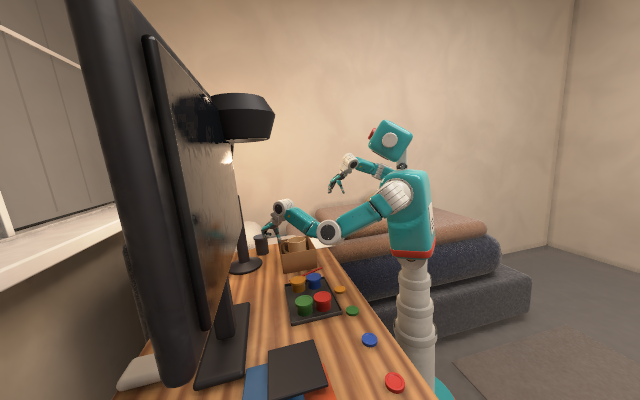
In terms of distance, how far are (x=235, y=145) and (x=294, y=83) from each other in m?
0.642

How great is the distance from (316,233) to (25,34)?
139.1 cm

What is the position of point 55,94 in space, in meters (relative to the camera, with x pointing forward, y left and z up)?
(1.020, 1.162, 0.464)

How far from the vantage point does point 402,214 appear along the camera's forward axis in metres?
0.785

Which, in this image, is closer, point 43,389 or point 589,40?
point 43,389

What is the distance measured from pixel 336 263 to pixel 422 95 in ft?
5.683

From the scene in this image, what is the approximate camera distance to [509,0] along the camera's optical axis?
2049 millimetres

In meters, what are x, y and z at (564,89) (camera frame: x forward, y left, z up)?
(2.362, -2.489, 1.125)

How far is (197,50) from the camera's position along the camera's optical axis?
156.5 centimetres

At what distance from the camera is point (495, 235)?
8.129 ft

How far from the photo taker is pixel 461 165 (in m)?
2.224

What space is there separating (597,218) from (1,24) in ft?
13.617

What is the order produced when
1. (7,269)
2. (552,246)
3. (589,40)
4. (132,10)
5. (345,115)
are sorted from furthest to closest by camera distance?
(552,246) → (589,40) → (345,115) → (7,269) → (132,10)

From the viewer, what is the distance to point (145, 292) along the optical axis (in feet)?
0.906

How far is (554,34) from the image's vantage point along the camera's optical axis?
222.2 cm

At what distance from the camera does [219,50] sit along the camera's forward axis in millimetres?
1595

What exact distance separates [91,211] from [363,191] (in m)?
1.751

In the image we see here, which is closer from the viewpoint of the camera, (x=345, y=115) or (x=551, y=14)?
(x=345, y=115)

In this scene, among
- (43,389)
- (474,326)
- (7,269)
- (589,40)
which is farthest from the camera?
(589,40)

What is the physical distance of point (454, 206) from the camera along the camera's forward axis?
2.286 m

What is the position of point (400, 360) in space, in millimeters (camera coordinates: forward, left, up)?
(542, -188, -375)

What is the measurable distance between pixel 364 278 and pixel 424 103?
63.50 inches

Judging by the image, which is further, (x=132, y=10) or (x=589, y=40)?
(x=589, y=40)
